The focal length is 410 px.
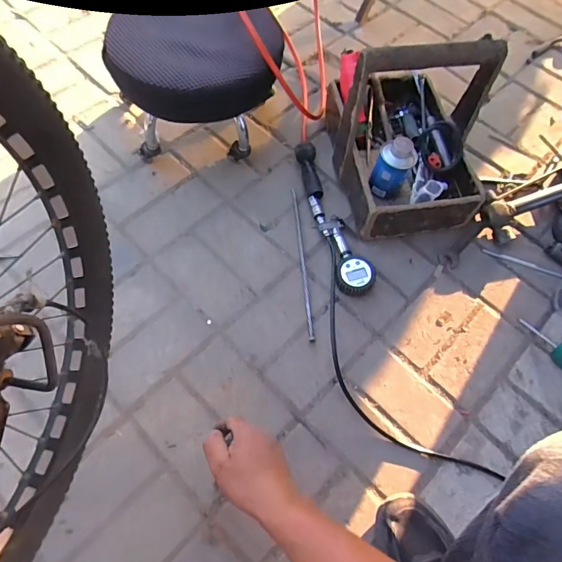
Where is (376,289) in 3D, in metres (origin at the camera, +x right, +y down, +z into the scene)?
(0.176, 0.016, 0.756)

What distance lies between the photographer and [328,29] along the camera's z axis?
1.070m

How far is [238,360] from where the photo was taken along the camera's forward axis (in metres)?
0.697

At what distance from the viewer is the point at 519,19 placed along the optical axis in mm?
1106

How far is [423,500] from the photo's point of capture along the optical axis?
2.008 ft

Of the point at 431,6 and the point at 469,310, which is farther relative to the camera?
the point at 431,6

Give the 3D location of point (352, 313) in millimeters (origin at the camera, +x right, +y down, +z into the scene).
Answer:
(130, 59, 745)

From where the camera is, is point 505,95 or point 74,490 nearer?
point 74,490

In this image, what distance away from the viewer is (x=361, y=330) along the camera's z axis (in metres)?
0.732

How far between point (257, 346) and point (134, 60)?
540 mm

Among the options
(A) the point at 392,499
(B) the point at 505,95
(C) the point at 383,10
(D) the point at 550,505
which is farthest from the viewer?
(C) the point at 383,10

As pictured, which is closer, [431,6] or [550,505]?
[550,505]

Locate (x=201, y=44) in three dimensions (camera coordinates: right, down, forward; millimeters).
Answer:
(-139, -414, 718)

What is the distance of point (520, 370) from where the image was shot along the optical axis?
2.311ft

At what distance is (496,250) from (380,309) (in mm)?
269

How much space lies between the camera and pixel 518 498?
0.286 metres

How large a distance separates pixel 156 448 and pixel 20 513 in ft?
0.722

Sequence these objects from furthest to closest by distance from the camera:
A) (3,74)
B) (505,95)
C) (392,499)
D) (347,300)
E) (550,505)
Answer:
(505,95)
(347,300)
(392,499)
(3,74)
(550,505)

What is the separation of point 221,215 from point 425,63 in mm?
440

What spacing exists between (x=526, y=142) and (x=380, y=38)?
1.493 ft

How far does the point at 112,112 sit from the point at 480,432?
0.973m

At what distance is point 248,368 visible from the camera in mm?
692

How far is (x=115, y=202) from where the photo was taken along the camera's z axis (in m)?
0.808
